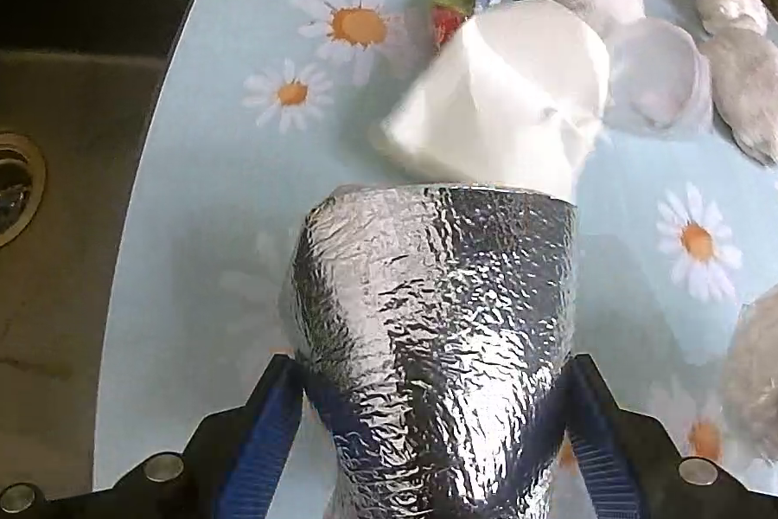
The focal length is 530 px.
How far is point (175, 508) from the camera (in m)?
0.068
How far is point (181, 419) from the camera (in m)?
0.150
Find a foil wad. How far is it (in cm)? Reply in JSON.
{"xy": [434, 348], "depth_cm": 9.3}
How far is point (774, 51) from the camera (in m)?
0.263
